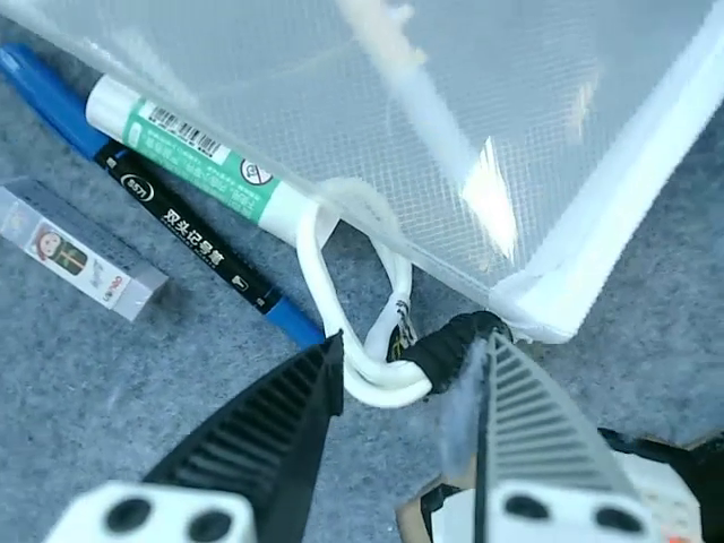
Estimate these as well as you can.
How much is the distance from the spot at pixel 540,436 to the pouch at 509,113 in centimeters? Round it. 10
Where along the depth axis is the pouch at 509,113, counting from the camera in centimeters? Round it. 16
The spot at pixel 539,447 or the spot at pixel 298,221, farther from camera? spot at pixel 298,221
